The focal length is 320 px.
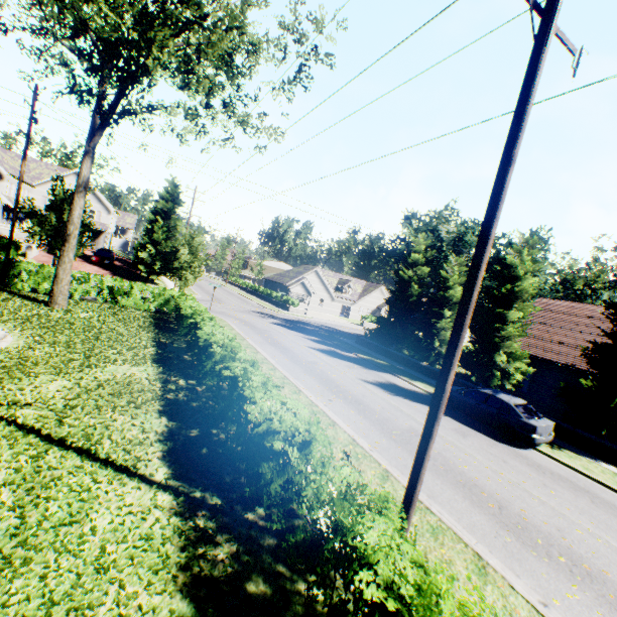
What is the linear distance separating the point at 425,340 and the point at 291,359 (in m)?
11.8

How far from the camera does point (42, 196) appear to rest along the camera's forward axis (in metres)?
46.5

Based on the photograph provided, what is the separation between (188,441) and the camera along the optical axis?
25.6 feet

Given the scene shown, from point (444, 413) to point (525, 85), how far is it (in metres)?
13.9

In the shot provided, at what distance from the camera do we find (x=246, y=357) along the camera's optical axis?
10343mm

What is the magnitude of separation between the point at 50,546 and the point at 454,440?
477 inches

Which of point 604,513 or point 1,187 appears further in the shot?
point 1,187

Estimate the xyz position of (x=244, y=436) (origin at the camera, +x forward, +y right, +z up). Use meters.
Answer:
(6.93, -1.38, -2.76)

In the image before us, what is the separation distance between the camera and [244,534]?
5.47 meters

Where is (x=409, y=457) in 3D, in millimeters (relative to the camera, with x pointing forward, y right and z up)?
(9929, 3125, -4600)

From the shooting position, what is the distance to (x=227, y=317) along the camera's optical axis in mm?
27485

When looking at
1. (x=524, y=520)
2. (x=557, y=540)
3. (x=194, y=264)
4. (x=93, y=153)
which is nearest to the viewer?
(x=557, y=540)

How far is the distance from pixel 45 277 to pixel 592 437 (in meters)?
29.5

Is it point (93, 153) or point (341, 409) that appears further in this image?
point (93, 153)

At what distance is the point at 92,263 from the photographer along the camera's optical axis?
3633 centimetres

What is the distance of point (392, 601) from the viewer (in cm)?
305

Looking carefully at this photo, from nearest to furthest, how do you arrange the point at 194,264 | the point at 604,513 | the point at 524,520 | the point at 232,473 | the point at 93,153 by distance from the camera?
the point at 232,473, the point at 524,520, the point at 604,513, the point at 93,153, the point at 194,264

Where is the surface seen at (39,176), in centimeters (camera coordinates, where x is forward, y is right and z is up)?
(4732, -3947, 1926)

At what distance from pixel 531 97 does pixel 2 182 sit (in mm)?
51499

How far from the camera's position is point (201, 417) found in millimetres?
9106

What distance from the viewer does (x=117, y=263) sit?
4034cm

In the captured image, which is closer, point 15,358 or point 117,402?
point 117,402

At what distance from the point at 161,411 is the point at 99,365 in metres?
3.78
